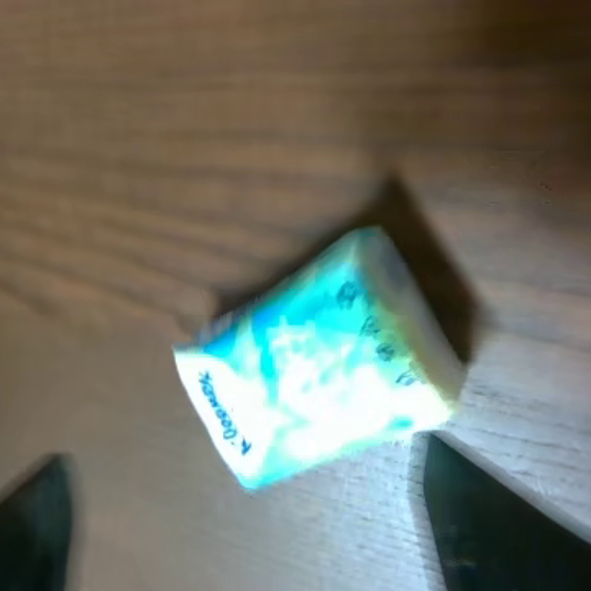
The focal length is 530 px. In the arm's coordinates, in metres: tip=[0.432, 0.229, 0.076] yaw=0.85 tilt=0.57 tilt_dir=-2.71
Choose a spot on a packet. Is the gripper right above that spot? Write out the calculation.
Packet: pixel (322, 371)
Where the gripper would land: (329, 394)
Error right in the image: about -0.002 m
Error up in the image: about 0.006 m
Image right, in the arm's axes = (cos(yaw), sin(yaw)) = (cos(0.85), sin(0.85)) = (0.660, 0.751)
Image up, in the arm's axes = (-sin(yaw), cos(yaw)) = (-0.751, 0.660)
Move = error right * image right + error up * image up = -0.002 * (0.660, 0.751) + 0.006 * (-0.751, 0.660) = (-0.006, 0.002) m
Target = tip + move = (0.432, 0.229) + (-0.006, 0.002) = (0.426, 0.231) m
Distance to move = sqrt((-0.006)^2 + 0.002^2) = 0.006 m
Lined up (within 0.02 m)? 0.006 < 0.02, so yes
